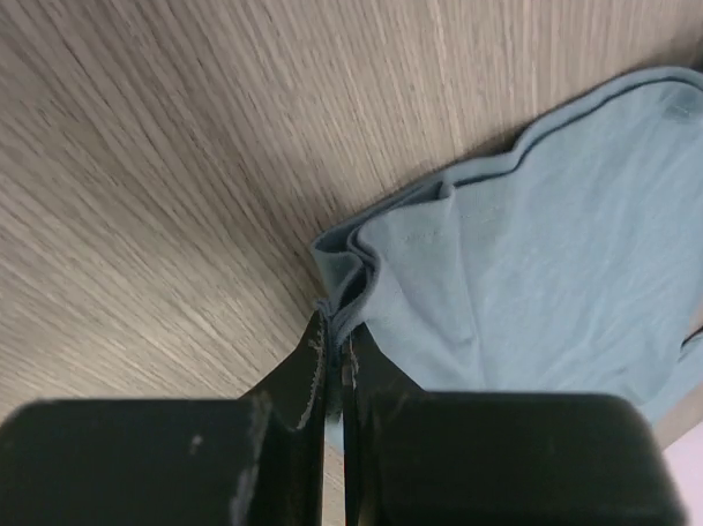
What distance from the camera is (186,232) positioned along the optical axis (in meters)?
0.14

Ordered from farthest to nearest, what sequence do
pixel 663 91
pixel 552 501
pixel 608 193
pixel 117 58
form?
1. pixel 608 193
2. pixel 663 91
3. pixel 117 58
4. pixel 552 501

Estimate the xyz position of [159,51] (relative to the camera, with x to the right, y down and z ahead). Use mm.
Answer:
(-45, -50, 106)

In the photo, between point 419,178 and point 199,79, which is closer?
point 199,79

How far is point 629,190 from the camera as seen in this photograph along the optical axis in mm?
239

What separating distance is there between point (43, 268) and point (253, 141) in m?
0.07

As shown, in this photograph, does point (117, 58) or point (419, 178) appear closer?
point (117, 58)

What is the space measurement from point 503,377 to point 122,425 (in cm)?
29.9

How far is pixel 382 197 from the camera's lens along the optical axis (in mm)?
165

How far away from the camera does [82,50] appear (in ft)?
0.33

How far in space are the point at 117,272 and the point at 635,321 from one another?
36.9 centimetres

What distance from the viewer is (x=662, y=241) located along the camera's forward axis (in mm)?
294

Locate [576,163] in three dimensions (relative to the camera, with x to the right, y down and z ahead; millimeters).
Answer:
(101, -45, 203)

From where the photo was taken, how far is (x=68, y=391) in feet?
0.49

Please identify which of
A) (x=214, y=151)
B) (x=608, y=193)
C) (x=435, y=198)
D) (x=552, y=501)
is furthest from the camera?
(x=608, y=193)

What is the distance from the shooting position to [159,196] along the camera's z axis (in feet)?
0.41

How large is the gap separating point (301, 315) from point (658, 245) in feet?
0.82

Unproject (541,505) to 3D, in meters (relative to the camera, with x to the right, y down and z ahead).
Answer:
(0.012, 0.016, 0.029)

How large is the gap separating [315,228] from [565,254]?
154mm

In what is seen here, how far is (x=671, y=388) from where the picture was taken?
528mm

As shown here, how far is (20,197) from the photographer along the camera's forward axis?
110 mm

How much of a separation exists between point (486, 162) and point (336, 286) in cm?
7.6

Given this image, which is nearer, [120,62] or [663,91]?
[120,62]
